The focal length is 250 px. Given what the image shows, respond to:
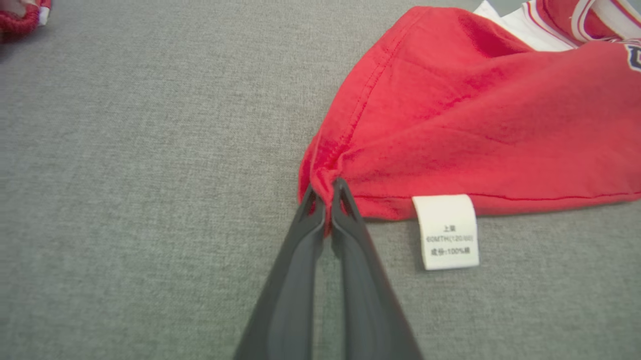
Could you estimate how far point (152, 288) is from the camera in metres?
0.09

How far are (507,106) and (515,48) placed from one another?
0.09m

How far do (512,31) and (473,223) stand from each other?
9.43 inches

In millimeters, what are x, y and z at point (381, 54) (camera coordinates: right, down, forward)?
(43, -82, 168)

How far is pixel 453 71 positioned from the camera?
16.3cm

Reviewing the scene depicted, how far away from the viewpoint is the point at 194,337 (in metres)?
0.08

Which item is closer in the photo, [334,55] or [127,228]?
[127,228]

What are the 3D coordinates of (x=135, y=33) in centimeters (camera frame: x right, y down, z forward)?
(-12.7, -9.7, 16.4)

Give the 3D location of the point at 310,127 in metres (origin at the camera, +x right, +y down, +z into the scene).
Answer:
(-0.005, -0.025, 0.133)

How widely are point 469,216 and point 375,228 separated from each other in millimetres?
42

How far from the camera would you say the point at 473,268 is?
4.14 inches

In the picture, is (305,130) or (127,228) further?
(305,130)

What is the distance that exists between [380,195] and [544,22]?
1.077 ft

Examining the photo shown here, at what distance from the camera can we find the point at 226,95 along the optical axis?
13.9 cm

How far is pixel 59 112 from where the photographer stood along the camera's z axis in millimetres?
121

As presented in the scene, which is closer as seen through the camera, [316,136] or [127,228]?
[127,228]

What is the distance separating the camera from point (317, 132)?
12.9 centimetres

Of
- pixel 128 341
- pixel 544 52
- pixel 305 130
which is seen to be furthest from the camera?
pixel 544 52

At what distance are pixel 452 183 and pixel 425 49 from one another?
0.10 meters

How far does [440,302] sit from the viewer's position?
9.8cm

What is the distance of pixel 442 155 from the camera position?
128 mm

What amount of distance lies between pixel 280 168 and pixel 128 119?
83 mm

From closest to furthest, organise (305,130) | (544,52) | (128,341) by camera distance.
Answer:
(128,341)
(305,130)
(544,52)
